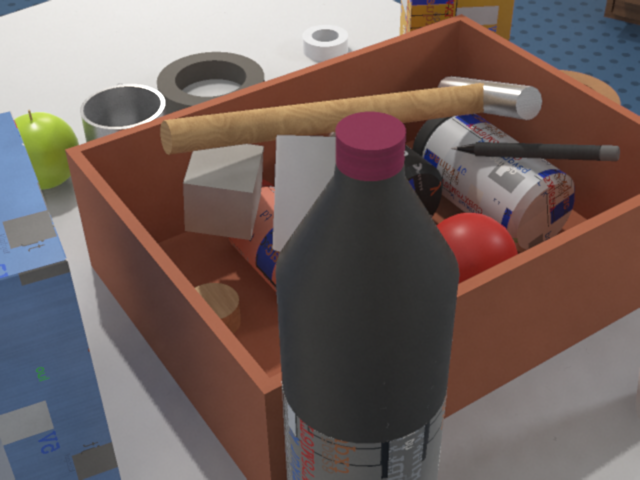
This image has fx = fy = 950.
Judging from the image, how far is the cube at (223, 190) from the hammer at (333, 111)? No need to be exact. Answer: 0.11 meters
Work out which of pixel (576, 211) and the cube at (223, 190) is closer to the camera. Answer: The cube at (223, 190)
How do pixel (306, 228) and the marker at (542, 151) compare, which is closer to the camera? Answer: Pixel (306, 228)
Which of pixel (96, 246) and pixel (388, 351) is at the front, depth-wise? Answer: Pixel (388, 351)
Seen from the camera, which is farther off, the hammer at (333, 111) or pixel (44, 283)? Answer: The hammer at (333, 111)
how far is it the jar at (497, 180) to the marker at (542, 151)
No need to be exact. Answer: 0.04 meters
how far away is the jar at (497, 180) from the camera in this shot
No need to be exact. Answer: 0.78 meters
